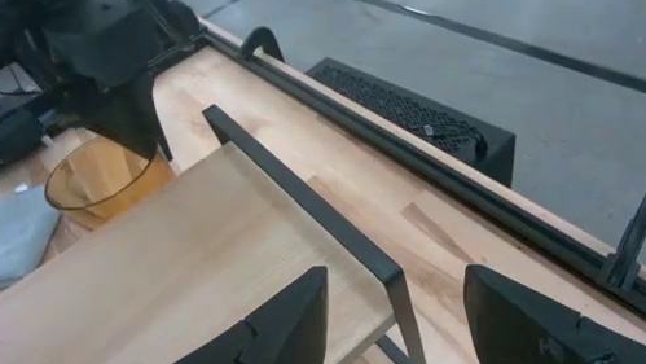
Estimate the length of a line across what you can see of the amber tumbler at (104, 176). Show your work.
Real span ≈ 7.9 cm
Edges: (57, 208), (137, 155)
Span in pixels = √((137 − 57)² + (208 − 155)²) = 96 px
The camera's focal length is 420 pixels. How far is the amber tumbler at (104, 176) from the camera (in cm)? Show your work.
Depth = focal length × real span ÷ span in pixels = 420 × 7.9 ÷ 96 = 34.6 cm
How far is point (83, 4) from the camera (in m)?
0.27
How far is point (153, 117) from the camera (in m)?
0.34
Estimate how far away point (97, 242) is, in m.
0.29
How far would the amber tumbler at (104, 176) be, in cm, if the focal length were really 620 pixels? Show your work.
Depth = focal length × real span ÷ span in pixels = 620 × 7.9 ÷ 96 = 51.0 cm
